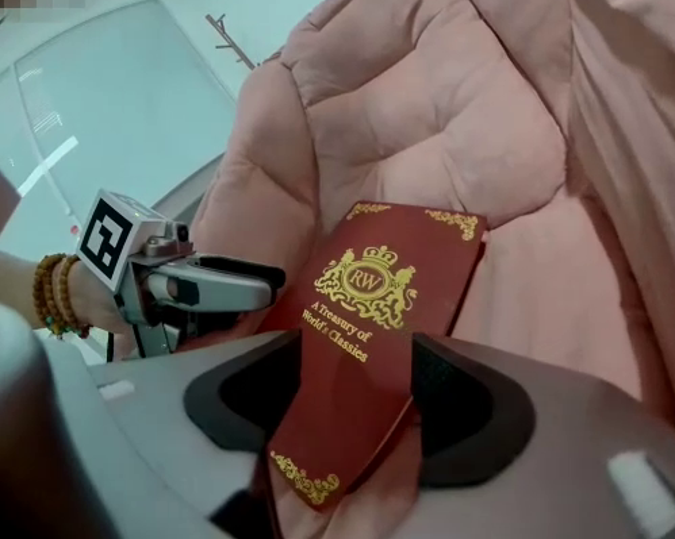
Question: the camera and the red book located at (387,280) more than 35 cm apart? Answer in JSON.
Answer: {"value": false}

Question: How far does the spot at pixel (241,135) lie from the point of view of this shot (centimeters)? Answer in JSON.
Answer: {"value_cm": 32.3}

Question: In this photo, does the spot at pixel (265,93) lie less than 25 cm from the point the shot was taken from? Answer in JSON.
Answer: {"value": false}

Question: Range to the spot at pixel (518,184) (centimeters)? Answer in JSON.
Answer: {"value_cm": 13.7}

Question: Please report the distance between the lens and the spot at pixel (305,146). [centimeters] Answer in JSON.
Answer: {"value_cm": 33.4}

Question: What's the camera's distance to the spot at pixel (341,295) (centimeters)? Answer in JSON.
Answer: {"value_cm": 19.3}

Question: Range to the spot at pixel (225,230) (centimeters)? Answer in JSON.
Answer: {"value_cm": 29.4}

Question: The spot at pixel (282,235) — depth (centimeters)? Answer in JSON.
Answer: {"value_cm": 31.8}

